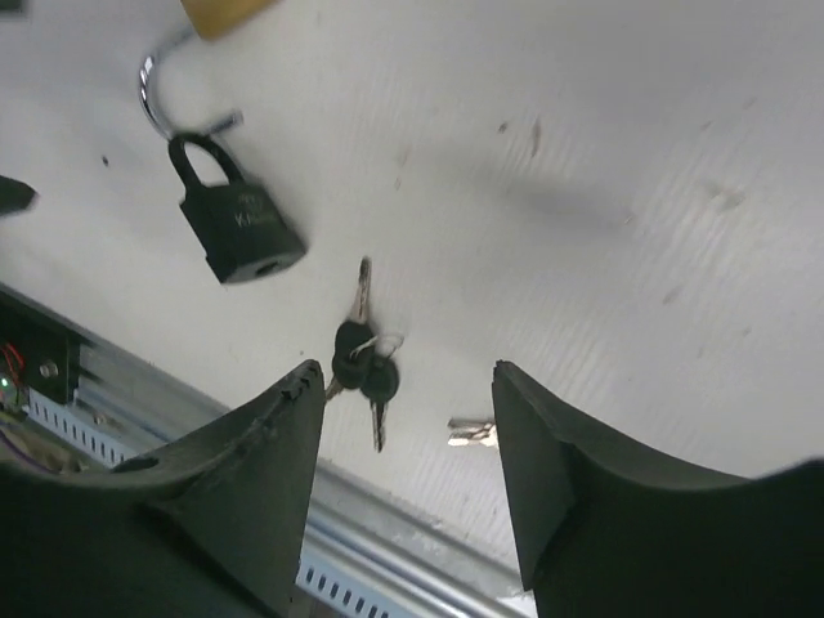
Treated as a south-up map, would the rail at (386,568) lie to the north of the black-headed keys at (365,361)? -> Yes.
In image coordinates where y increases downward, which object has the smaller y value: the rail at (386,568) or the black-headed keys at (365,361)? -> The black-headed keys.
